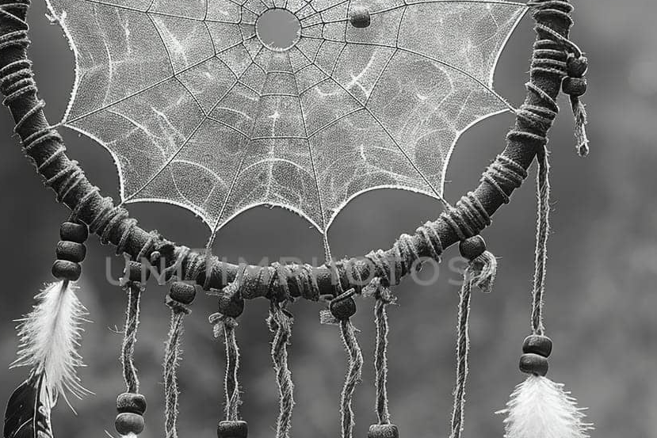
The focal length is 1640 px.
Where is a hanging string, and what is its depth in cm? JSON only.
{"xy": [485, 283], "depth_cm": 62.0}
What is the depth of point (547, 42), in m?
0.617
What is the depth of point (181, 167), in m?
0.644
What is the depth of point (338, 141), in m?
0.645
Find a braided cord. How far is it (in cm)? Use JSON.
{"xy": [540, 245], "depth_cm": 62.5}
